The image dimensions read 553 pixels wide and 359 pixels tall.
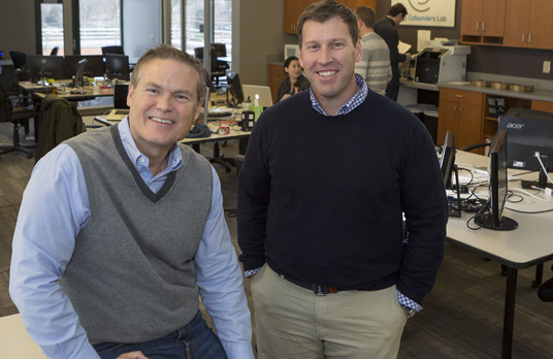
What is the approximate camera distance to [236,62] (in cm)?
1028

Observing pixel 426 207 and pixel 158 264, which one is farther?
pixel 426 207

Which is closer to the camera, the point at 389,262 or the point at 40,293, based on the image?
the point at 40,293

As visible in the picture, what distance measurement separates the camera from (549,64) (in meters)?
7.49

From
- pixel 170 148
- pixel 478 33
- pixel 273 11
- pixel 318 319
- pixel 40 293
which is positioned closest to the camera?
pixel 40 293

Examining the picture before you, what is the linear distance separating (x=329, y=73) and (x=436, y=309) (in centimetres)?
236

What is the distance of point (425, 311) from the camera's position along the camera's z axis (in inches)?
149

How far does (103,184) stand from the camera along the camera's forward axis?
57.8 inches

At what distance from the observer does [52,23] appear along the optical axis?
13.7 metres

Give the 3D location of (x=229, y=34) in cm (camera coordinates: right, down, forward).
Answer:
(-81, -251, 1132)

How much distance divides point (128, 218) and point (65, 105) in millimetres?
4389

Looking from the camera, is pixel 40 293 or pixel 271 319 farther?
pixel 271 319

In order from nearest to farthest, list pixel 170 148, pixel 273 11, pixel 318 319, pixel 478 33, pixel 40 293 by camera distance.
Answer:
1. pixel 40 293
2. pixel 170 148
3. pixel 318 319
4. pixel 478 33
5. pixel 273 11

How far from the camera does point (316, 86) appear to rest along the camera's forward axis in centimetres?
187

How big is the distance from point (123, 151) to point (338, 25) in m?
0.73

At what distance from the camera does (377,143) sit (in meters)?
1.85

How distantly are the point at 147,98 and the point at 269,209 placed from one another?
0.65 meters

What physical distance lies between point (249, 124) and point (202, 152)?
2.90 m

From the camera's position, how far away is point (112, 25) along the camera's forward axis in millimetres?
14760

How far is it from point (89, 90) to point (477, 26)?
469 cm

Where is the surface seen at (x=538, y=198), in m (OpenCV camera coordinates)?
(1.41, 0.10, 3.54)

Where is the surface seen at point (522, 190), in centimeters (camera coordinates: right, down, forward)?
(138, 6, 368)

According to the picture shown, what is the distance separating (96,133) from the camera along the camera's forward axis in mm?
1589
